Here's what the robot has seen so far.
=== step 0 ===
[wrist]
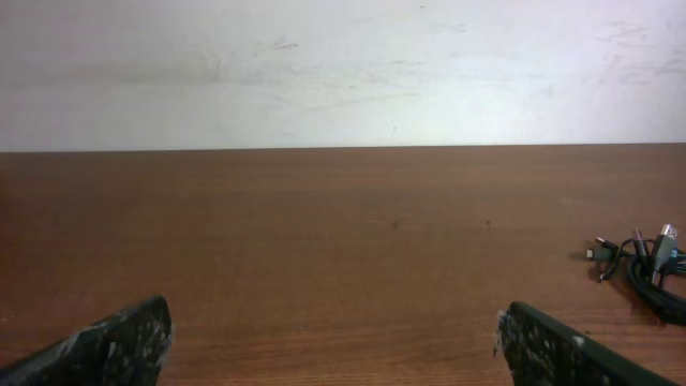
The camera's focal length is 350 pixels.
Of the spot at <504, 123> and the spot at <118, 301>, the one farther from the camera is the spot at <504, 123>.
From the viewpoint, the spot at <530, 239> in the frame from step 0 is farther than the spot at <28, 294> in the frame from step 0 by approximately 3 in.
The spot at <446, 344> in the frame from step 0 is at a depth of 11 in.
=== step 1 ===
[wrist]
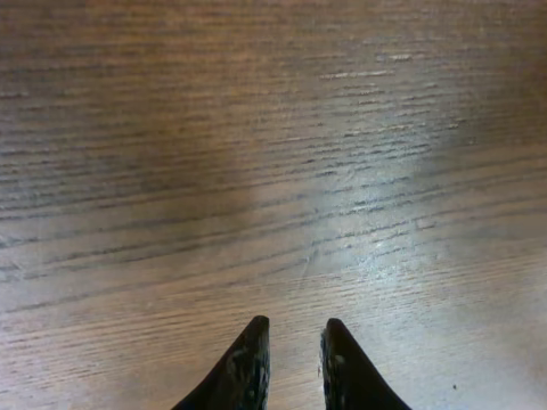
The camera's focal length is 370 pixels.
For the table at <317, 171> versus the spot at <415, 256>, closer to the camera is the table at <317, 171>.
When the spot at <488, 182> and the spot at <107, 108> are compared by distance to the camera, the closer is the spot at <107, 108>.
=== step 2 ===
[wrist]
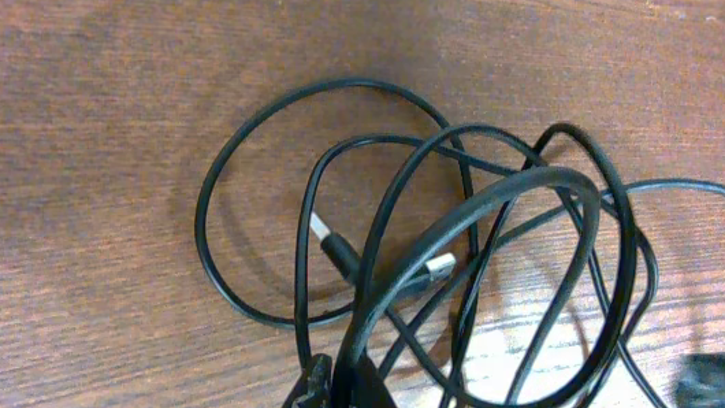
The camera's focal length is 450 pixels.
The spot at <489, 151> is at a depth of 8 in.
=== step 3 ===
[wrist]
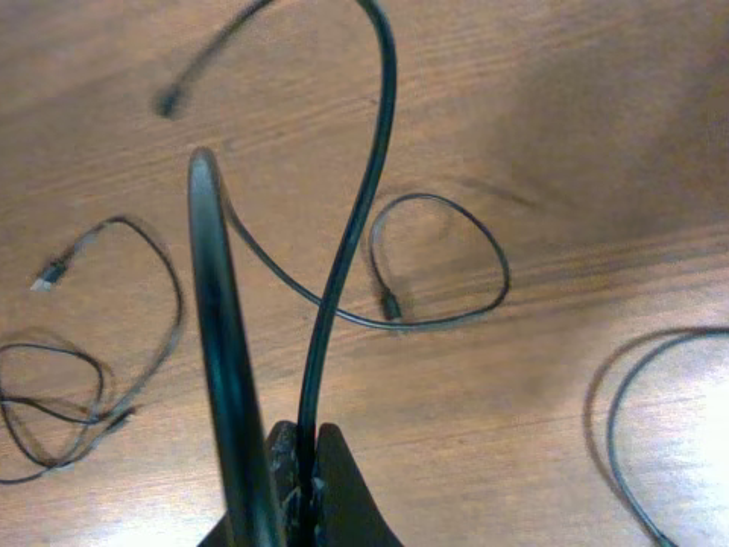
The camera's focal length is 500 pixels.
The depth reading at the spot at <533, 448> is 13 in.
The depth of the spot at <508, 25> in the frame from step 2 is 8 in.
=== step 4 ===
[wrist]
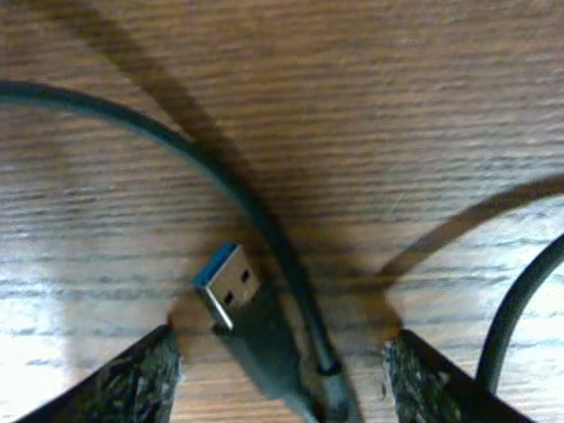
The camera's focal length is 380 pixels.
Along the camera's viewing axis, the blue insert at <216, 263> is 3 in out.
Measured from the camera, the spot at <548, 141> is 3 in away.
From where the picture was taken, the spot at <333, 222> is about 3 in away.
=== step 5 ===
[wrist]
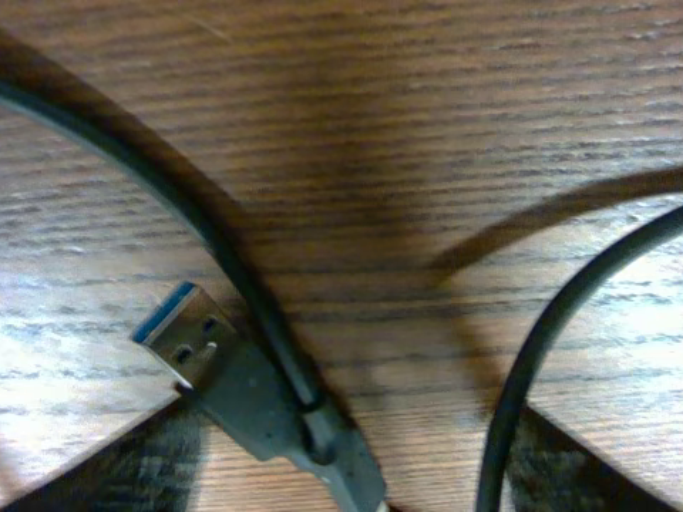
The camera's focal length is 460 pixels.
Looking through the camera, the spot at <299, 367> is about 3 in away.
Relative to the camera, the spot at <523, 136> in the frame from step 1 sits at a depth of 4 in.
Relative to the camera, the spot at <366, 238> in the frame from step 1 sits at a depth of 5 in.
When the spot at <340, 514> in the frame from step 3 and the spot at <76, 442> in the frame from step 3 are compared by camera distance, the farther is the spot at <76, 442> in the frame from step 3.
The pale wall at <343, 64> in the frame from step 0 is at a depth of 22 in.
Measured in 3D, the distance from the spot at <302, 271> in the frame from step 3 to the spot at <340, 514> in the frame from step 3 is 12 in.
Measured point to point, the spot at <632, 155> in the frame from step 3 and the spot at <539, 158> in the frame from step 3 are 2 in apart.
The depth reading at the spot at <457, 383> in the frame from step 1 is 7 in.
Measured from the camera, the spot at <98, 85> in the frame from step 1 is 3 in away.
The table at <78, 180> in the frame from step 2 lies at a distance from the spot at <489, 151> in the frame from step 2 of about 6 in.
